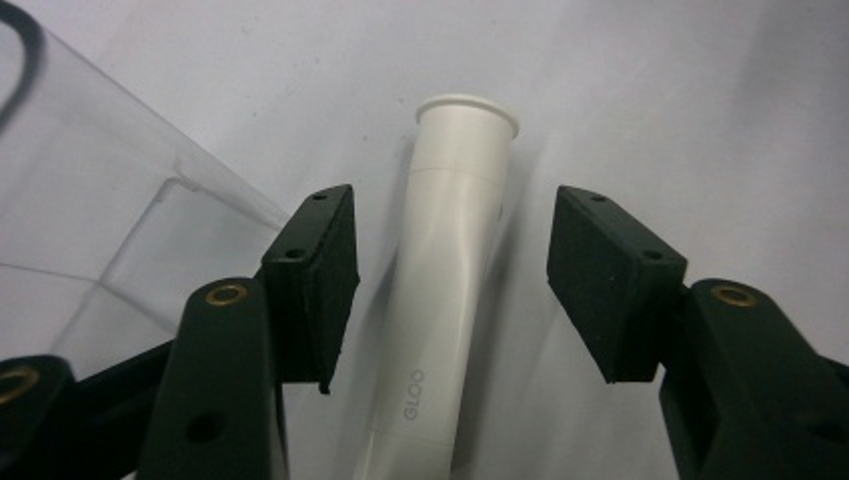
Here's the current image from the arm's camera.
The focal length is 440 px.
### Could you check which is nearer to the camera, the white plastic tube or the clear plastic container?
the white plastic tube

